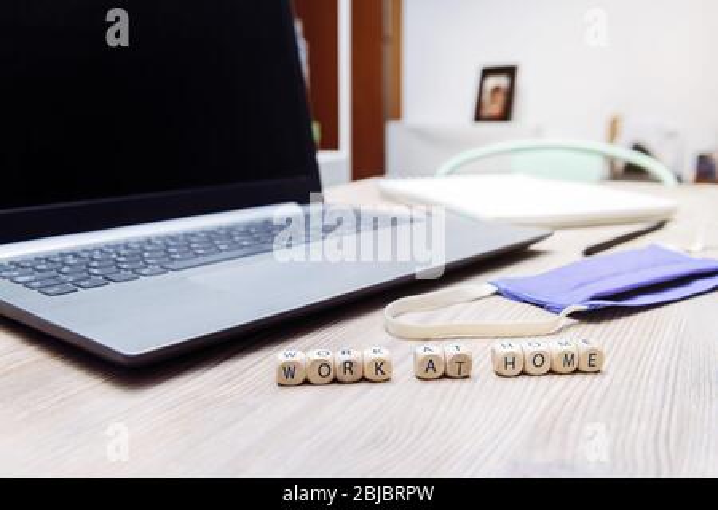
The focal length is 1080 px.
- Whats the length of the white notebook seen at x=530, y=200
Use millimetres. Leave out the unit.
= 294
- How far back from the lens is the white notebook seen at x=530, y=200? Use millimetres. Leave out the unit.
= 1077
